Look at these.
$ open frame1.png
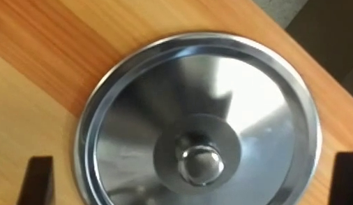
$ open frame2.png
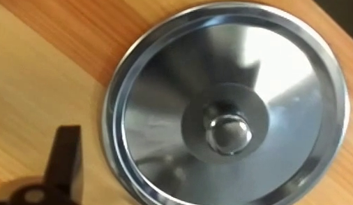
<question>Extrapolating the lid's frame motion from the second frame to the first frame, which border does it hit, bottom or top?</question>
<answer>bottom</answer>
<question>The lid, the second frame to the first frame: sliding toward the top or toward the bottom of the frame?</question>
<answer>toward the bottom</answer>
